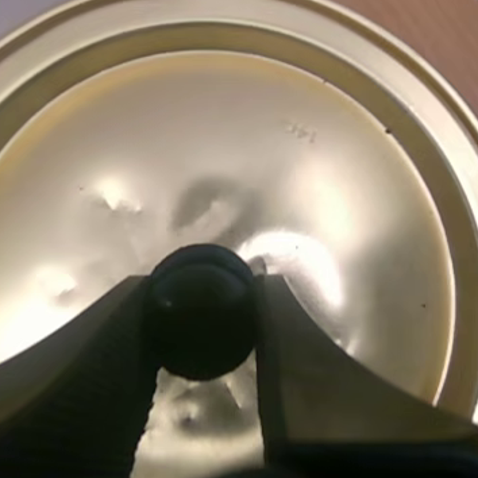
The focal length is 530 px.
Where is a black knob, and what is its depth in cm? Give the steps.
Pixel: (200, 307)
Edge pixels: (195, 245), (202, 379)
Size in pixels = sqrt((202 - 195)^2 + (379 - 245)^2) = 134 px
True size ≈ 3.0 cm
Distance from the camera = focal length * true size / size in pixels = 530 * 3.0 / 134 = 11.9 cm
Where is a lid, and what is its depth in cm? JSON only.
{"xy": [161, 115], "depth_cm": 14.3}
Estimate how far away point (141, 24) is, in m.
0.136
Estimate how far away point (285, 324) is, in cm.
9.1
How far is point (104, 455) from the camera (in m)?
0.088
